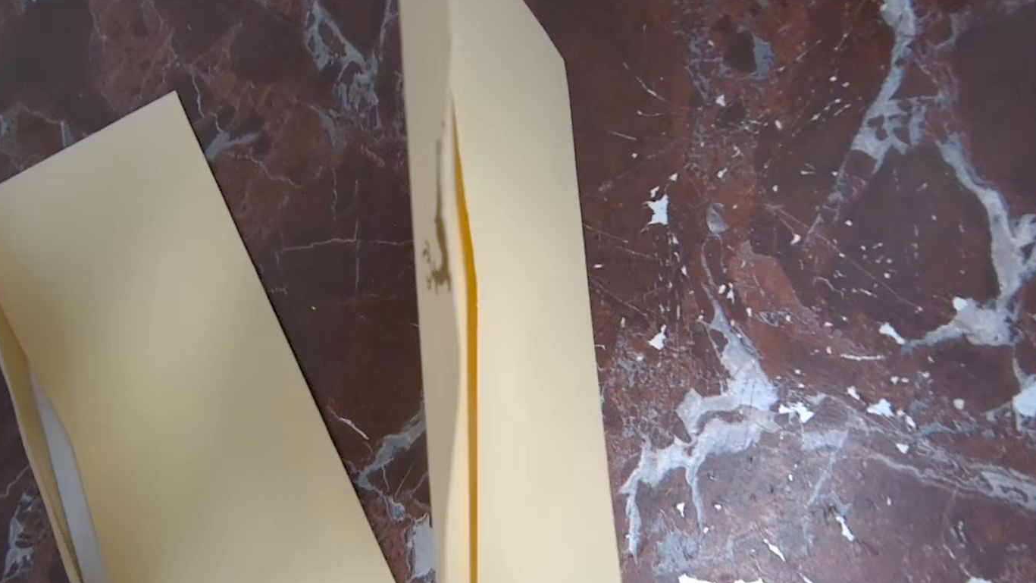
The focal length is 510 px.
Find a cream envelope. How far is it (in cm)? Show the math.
Location: (106, 261)
Edges: (35, 473), (294, 358)
Apparent size = √((294 - 35)² + (473 - 358)²) = 283 px
Physical size ≈ 10.9 cm
Distance = focal length · physical size / apparent size = 510 · 10.9 / 283 = 19.6 cm
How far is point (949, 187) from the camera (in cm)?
20.5
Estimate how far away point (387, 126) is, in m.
0.22
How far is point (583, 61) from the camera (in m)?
0.22
